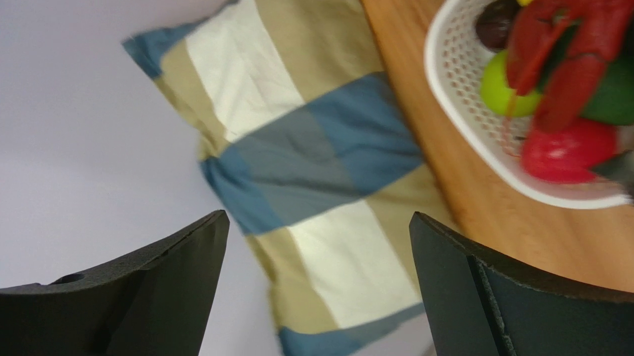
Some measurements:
**Question:** What's the distance from my viewpoint to point [579, 207], in inches? Round it.
**Answer:** roughly 12 inches

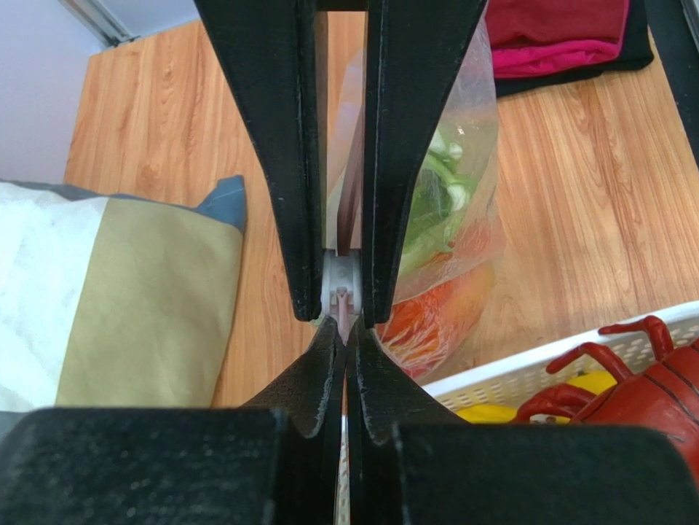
**Question:** What's the distance from my viewpoint to point [261, 266], in inches? Round it.
**Answer:** roughly 19 inches

